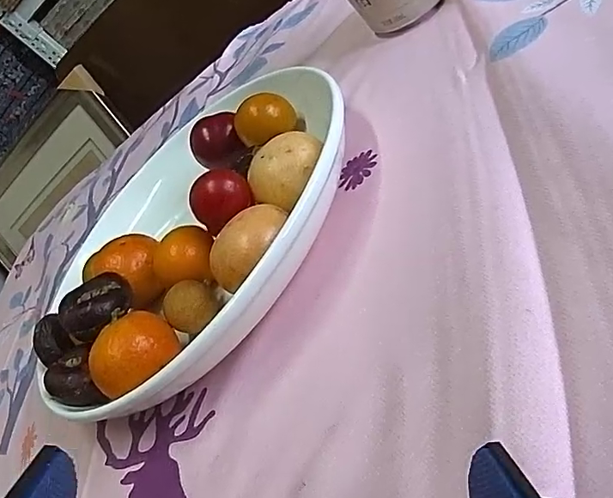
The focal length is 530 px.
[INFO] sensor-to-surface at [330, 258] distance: 9.6 inches.
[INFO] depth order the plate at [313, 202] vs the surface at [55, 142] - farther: The surface at [55, 142].
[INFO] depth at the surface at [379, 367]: 7.3 inches.
